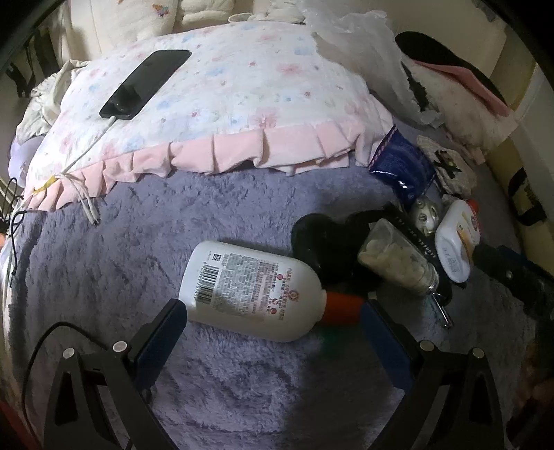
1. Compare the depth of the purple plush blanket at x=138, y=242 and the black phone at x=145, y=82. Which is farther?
the black phone
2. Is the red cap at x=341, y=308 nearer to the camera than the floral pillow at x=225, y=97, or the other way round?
the red cap
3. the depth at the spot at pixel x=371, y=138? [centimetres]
19.8 centimetres
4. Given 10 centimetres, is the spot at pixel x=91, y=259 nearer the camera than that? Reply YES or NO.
NO
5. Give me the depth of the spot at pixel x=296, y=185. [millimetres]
201 millimetres
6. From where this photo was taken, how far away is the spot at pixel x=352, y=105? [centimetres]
19.5 centimetres
